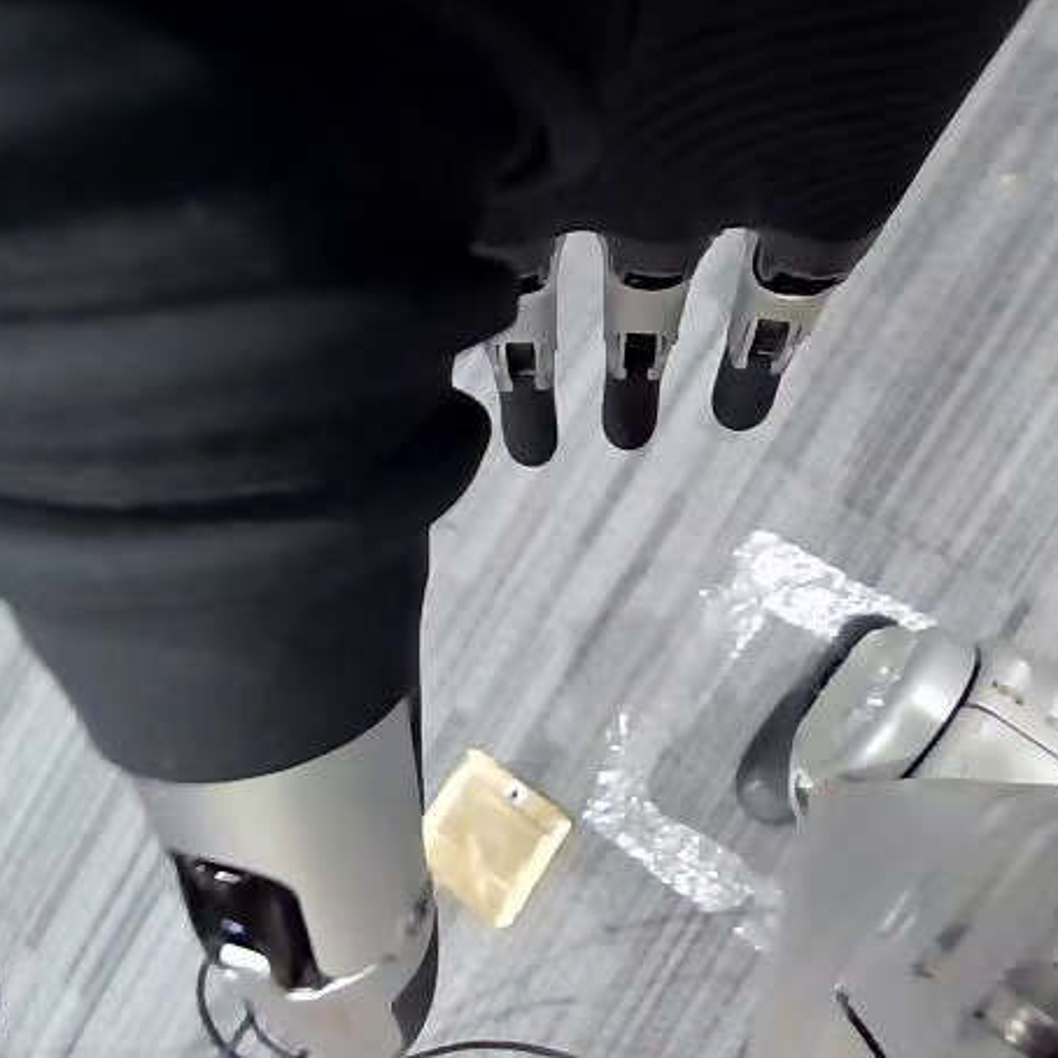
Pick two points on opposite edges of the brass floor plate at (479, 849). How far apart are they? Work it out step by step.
True size: about 10.4 cm
Edges: (450, 890), (526, 786)
Apparent size = sqrt((526 - 450)^2 + (890 - 786)^2) = 129 px
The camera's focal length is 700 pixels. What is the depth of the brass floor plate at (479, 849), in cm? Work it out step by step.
Depth = focal length * true size / apparent size = 700 * 10.4 / 129 = 56.4 cm
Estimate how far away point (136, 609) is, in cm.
5.2
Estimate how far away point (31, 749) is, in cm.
67.0
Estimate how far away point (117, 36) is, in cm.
3.4
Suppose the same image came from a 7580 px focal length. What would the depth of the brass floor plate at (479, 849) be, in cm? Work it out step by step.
Depth = focal length * true size / apparent size = 7580 * 10.4 / 129 = 611.1 cm
